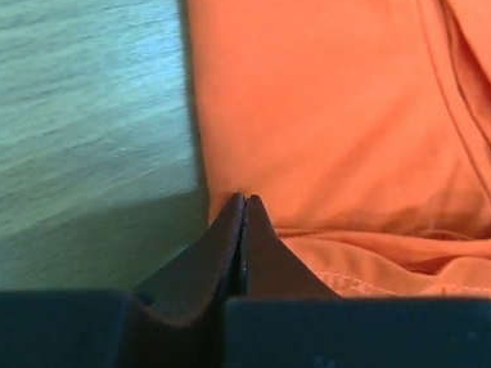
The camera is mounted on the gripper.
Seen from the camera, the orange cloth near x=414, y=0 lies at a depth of 171 millimetres.
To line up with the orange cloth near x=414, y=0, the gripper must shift right.
